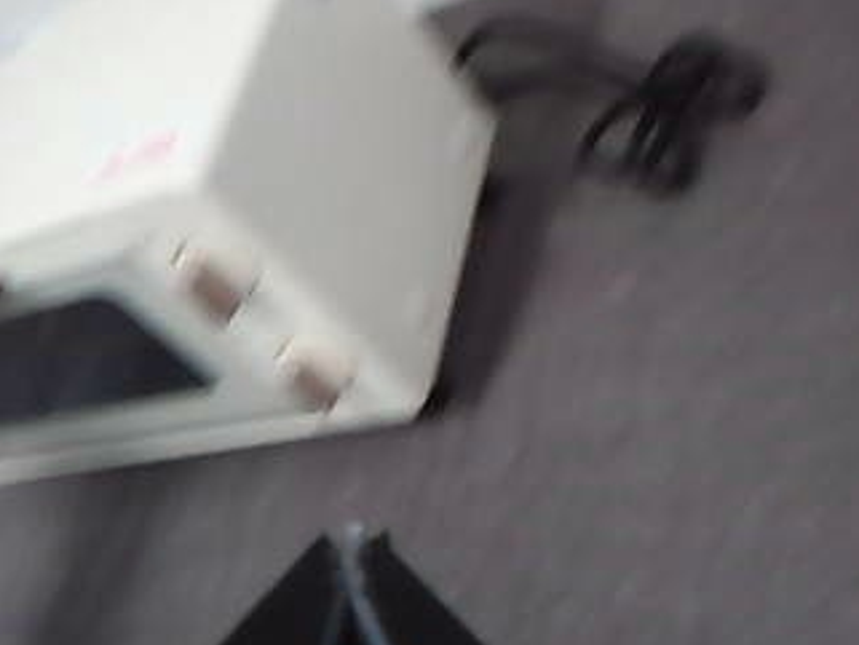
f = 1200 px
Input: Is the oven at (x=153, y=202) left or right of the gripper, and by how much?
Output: 8.2 centimeters left
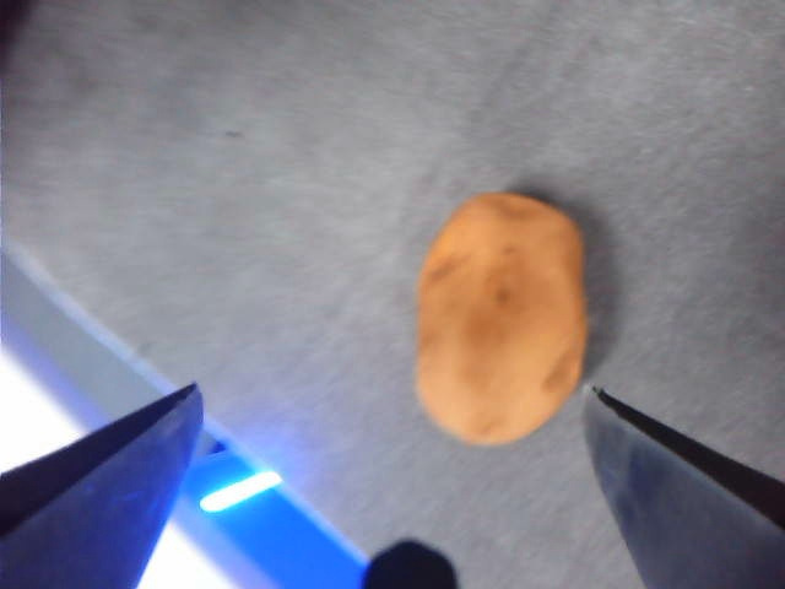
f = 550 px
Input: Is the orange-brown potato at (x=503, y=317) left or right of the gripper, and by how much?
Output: 3.5 centimeters right
